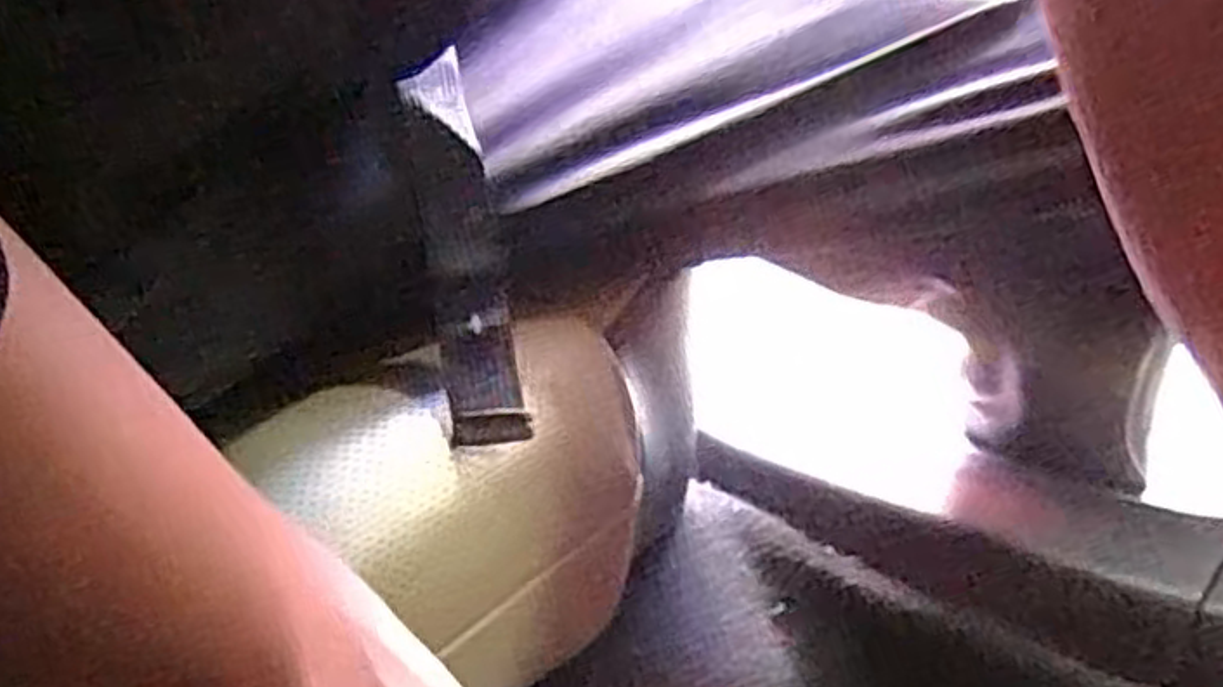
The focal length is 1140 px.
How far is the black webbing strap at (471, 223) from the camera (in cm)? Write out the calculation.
Endpoints: (426, 64), (494, 445)
True size ~ 12.8 cm
Size in the image = sqrt((494 - 426)**2 + (445 - 64)**2) = 387 px
Distance from the camera = focal length * true size / size in the image = 1140 * 12.8 / 387 = 37.7 cm
